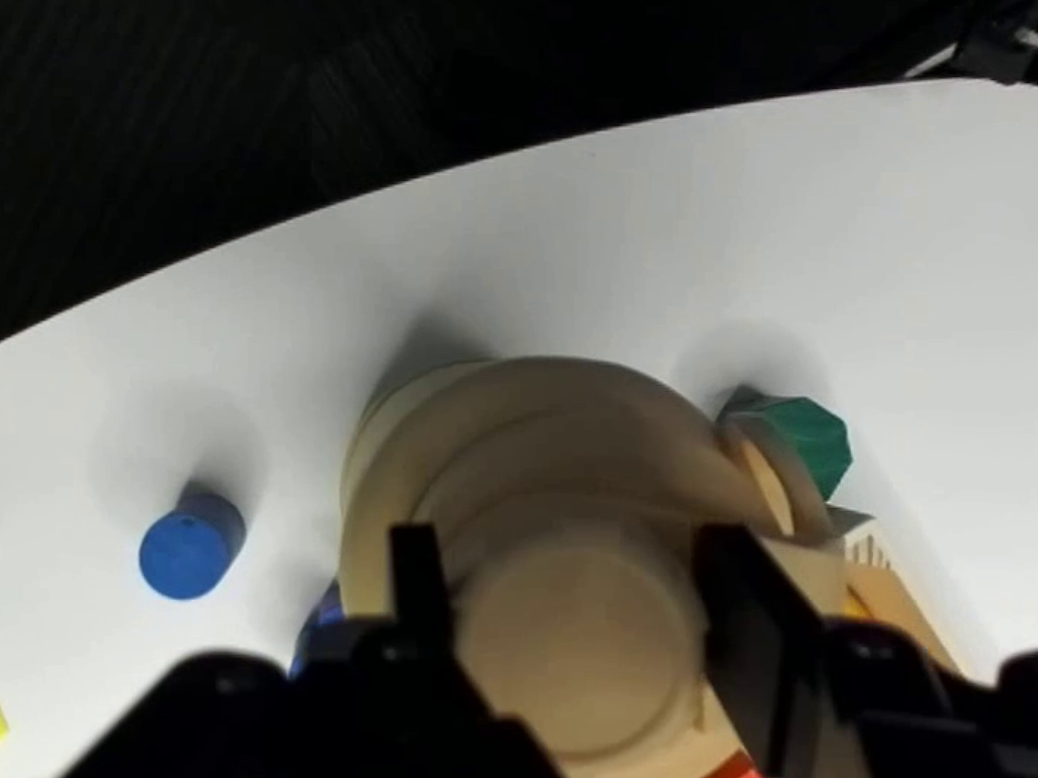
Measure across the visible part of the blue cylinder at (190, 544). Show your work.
Actual span ≈ 2.8 cm
Opposite edges: (161, 519), (225, 574)
Span in the image = √((225 - 161)² + (574 - 519)²) = 84 px
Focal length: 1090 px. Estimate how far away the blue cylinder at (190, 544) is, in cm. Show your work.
Distance = focal length · actual span / span in the image = 1090 · 2.8 / 84 = 36.3 cm
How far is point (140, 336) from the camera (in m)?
0.416
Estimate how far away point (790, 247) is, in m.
0.416
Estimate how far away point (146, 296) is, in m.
0.415
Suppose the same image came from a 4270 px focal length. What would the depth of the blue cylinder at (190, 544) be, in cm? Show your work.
Distance = focal length · actual span / span in the image = 4270 · 2.8 / 84 = 142.3 cm
